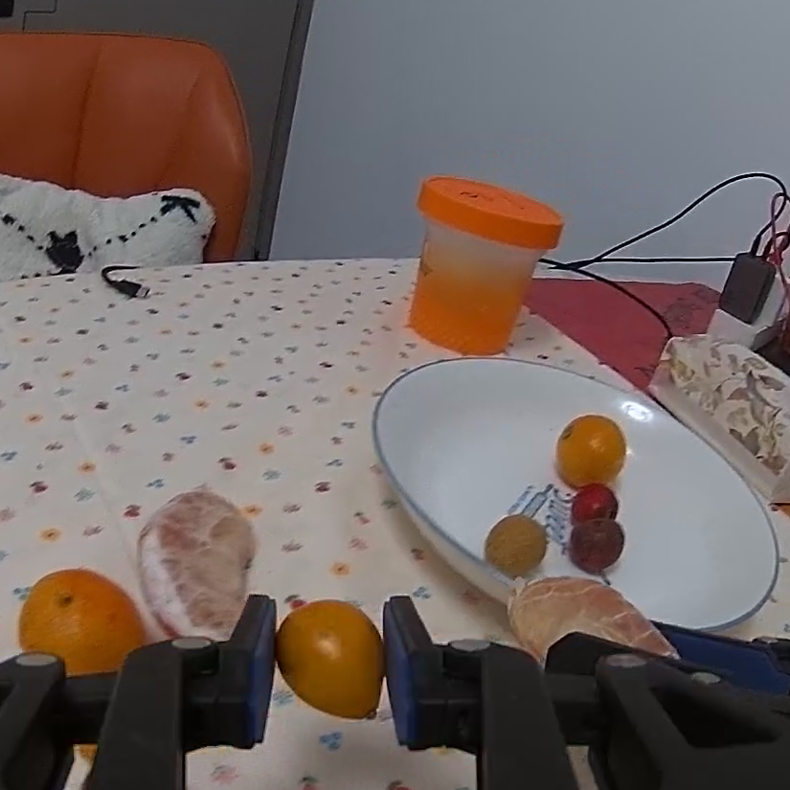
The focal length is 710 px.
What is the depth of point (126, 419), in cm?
35.5
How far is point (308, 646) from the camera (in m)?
0.136
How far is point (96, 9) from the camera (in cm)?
135.5
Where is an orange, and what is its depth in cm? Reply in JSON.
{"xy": [327, 641], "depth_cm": 13.6}
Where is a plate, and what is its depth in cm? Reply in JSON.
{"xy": [465, 433], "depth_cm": 37.4}
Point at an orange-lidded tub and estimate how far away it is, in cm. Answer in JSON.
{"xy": [486, 235], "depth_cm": 44.4}
